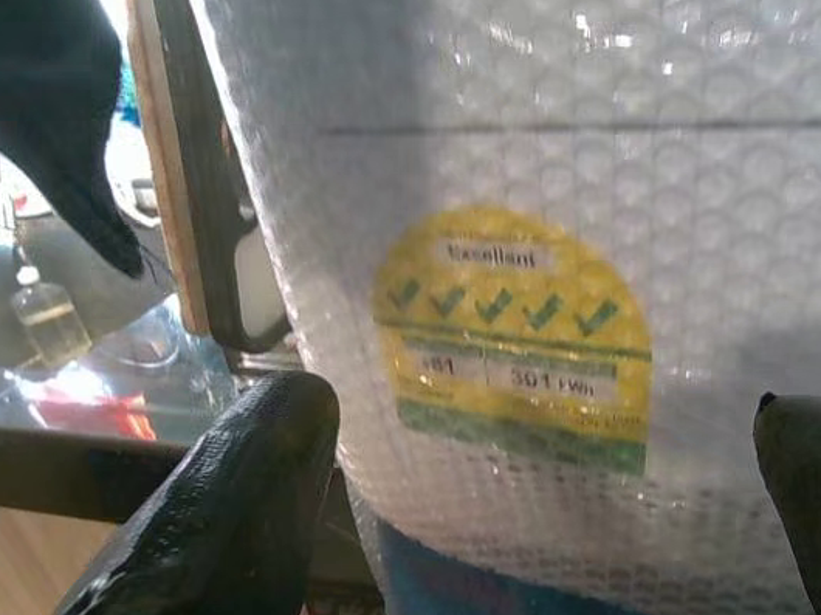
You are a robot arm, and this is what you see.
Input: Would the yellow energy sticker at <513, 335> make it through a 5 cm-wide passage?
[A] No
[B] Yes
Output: [A] No
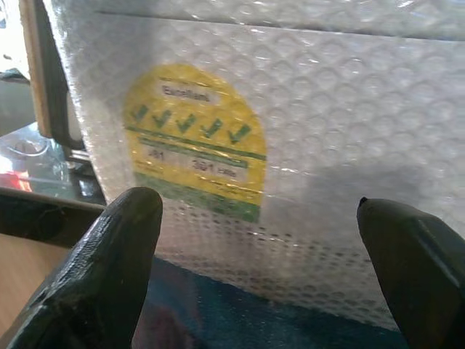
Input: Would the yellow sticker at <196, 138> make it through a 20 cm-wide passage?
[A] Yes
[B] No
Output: [A] Yes
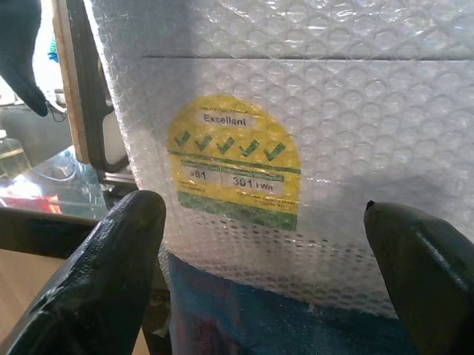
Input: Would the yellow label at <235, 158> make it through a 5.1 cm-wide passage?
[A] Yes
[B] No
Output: [B] No
